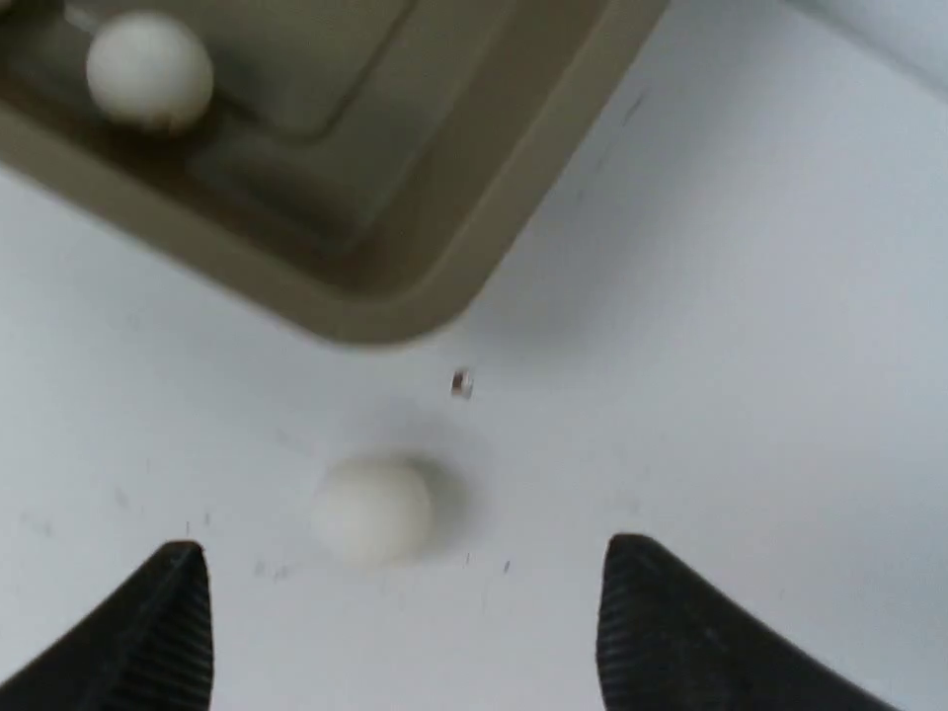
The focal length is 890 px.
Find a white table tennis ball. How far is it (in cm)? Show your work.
Pixel: (149, 67)
Edge pixels: (88, 55), (212, 86)
Apparent size = √((212 − 88)² + (86 − 55)²) = 128 px
Actual size ≈ 3.9 cm
Depth = focal length × actual size / apparent size = 890 × 3.9 / 128 = 27.1 cm
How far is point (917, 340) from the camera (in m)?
0.345
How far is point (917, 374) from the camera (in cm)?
34.4
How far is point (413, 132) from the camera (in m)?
0.325
